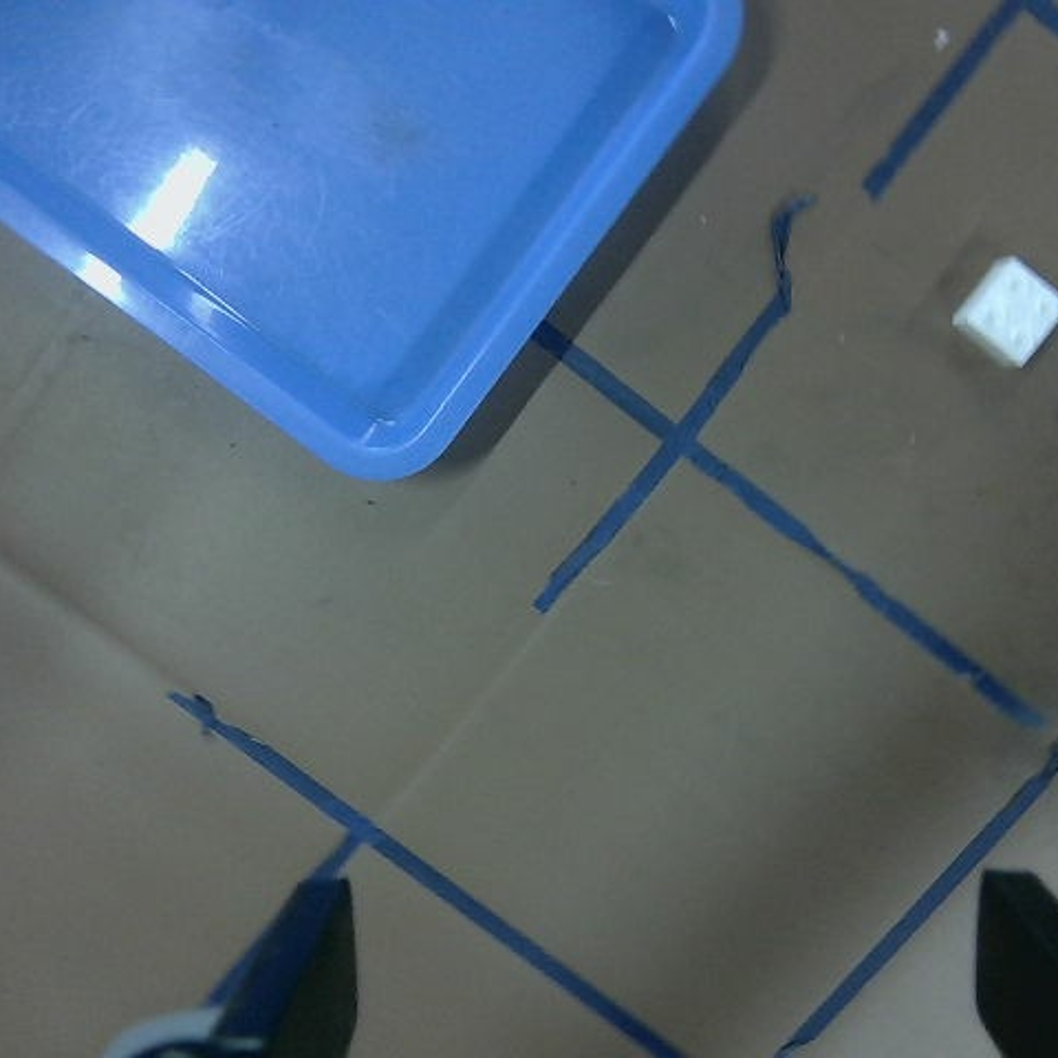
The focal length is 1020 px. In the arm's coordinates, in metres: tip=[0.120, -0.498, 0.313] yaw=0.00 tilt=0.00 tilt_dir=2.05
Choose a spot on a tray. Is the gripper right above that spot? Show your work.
Tray: at (342, 199)
Spot straight below the gripper: (613, 592)
Gap right in the picture ≈ -0.118 m
Gap up in the picture ≈ 0.178 m
Picture right, in the arm's axes = (cos(yaw), sin(yaw)) = (cos(0.00), sin(0.00)) = (1.000, 0.000)
Picture up, in the arm's axes = (-sin(yaw), cos(yaw)) = (0.000, 1.000)
Move = gap right × picture right + gap up × picture up = -0.118 × (1.000, 0.000) + 0.178 × (0.000, 1.000) = (-0.118, 0.178) m
Goal = tip + move = (0.120, -0.498) + (-0.118, 0.178) = (0.002, -0.320) m
Distance to move = √((-0.118)² + 0.178²) = 0.214 m
Lined up (within 0.02 m)? 0.214 ≥ 0.02, so no
